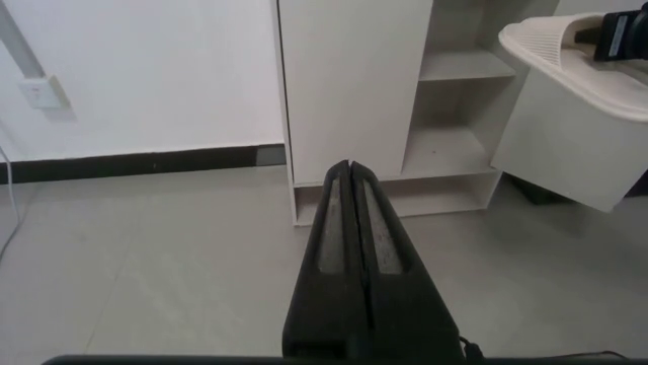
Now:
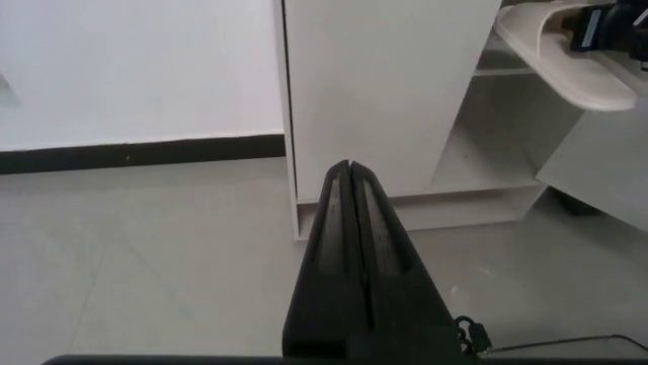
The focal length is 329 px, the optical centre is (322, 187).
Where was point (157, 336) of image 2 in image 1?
[178, 299]
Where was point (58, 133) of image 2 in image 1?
[100, 144]
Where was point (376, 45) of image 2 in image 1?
[345, 54]
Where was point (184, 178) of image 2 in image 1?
[201, 181]
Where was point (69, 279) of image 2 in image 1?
[104, 258]
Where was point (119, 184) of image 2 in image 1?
[147, 186]
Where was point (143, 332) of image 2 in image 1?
[166, 296]
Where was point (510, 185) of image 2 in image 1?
[468, 171]
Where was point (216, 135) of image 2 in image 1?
[228, 145]
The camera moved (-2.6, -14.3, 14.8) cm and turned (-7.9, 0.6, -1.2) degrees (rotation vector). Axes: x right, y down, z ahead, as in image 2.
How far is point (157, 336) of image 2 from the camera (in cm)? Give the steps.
In image 1: (178, 299)
Lens distortion: small
With the camera's turn undone = (178, 299) rotated by (7.9, -0.6, 1.2) degrees = (177, 248)
Disparity in y = 248 - 336 = -88 px
Pixels from centre = 248 - 187 = 61 px
Depth = (focal length × move down - pixels from centre × move ahead) / disparity = (329 × (-14.3) - 61 × 14.8) / (-88) = (-4704.7 - 902.8) / (-88) = -5607.5 / (-88) = 63.7 cm
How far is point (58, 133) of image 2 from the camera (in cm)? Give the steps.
In image 1: (100, 144)
Lens distortion: small
With the camera's turn undone = (100, 144) rotated by (7.9, -0.6, 1.2) degrees = (90, 91)
Disparity in y = 91 - 133 = -42 px
Pixels from centre = 91 - 187 = -96 px
Depth = (focal length × move down - pixels from centre × move ahead) / disparity = (329 × (-14.3) - (-96) × 14.8) / (-42) = (-4704.7 - (-1420.8)) / (-42) = -3283.9 / (-42) = 78.2 cm
